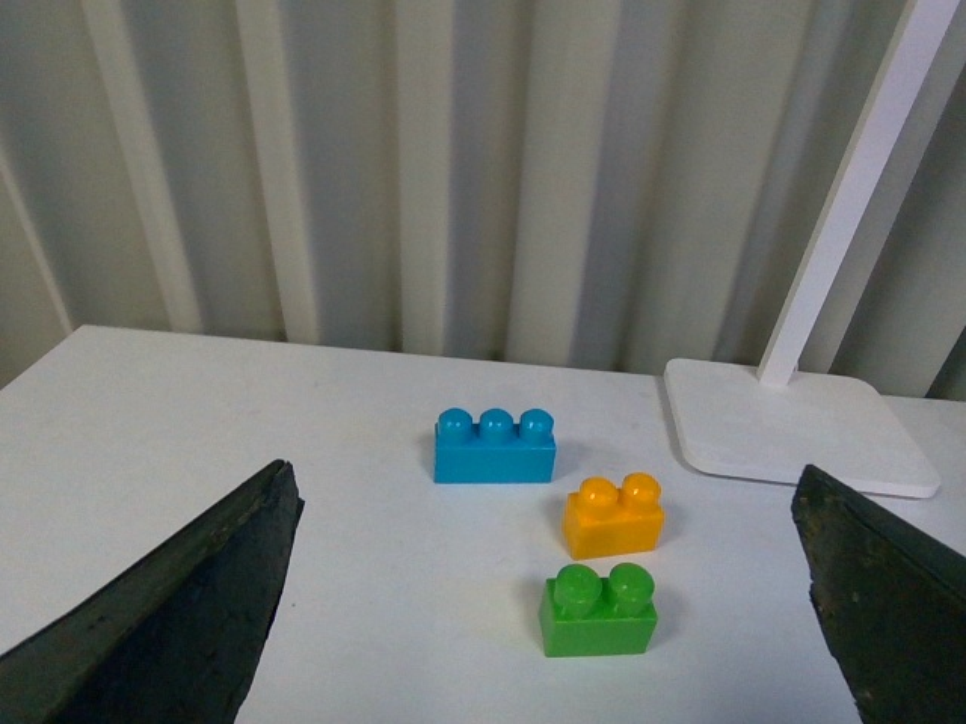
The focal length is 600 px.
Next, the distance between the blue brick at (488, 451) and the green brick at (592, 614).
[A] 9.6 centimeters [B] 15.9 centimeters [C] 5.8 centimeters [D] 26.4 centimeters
B
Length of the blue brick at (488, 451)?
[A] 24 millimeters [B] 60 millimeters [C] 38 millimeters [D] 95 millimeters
D
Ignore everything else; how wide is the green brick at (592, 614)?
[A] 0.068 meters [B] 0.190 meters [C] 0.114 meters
A
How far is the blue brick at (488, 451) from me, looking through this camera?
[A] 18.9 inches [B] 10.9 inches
A
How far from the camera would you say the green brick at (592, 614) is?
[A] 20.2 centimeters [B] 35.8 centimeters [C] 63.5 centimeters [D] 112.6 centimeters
B
